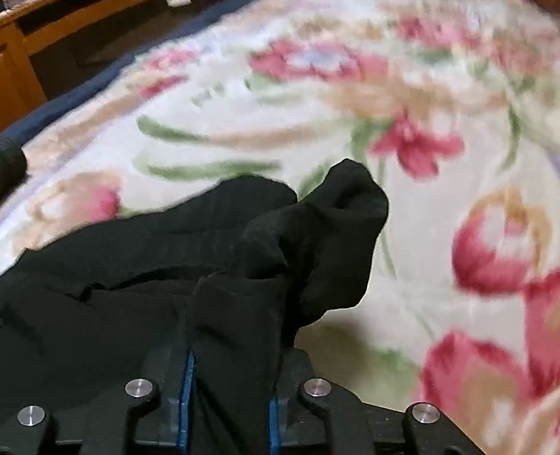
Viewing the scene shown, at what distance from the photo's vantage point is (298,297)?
11.4 cm

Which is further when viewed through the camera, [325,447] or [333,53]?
[333,53]

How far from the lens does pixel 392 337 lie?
15.0 cm

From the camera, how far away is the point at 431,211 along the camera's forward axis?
20.5 centimetres

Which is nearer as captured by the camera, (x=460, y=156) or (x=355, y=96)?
(x=460, y=156)

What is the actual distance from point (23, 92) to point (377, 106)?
114.7 cm

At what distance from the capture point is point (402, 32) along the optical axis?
0.501 m

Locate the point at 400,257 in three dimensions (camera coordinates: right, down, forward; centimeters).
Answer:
(6.3, 1.5, 18.2)

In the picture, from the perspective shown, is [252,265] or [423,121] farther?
[423,121]

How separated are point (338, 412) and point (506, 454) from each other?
10.0 cm

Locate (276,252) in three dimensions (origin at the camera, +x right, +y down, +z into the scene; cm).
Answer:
(-0.1, 0.7, 10.7)

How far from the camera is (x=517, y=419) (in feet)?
0.367

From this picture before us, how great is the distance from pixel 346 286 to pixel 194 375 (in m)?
0.058

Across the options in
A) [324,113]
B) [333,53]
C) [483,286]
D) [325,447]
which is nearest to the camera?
[325,447]

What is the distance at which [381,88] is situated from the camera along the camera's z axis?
33.8 cm

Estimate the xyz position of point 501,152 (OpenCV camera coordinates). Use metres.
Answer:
(0.175, -0.058, 0.243)

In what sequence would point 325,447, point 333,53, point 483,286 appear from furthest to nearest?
point 333,53
point 483,286
point 325,447

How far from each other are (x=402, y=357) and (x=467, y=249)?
0.249 feet

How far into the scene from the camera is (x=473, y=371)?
132 mm

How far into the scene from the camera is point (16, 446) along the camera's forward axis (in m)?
0.045

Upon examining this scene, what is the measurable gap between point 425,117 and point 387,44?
0.773 feet

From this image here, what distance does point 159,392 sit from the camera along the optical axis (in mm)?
70

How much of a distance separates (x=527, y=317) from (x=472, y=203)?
0.085m
